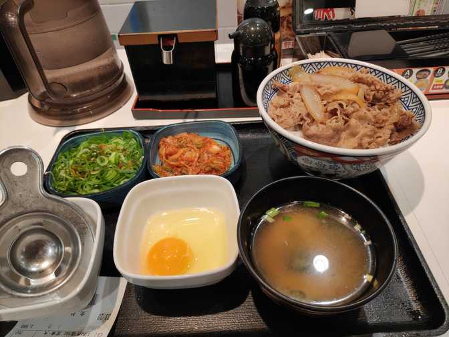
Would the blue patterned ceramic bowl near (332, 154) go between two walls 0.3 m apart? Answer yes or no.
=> yes
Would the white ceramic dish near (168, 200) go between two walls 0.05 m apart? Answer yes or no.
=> no
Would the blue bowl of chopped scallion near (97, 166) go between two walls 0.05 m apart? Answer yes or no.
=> no
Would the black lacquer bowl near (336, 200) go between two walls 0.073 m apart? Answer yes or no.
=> no
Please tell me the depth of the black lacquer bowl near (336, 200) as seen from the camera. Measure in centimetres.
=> approx. 32.8 cm
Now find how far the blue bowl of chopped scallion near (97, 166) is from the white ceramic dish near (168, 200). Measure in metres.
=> approx. 0.086 m
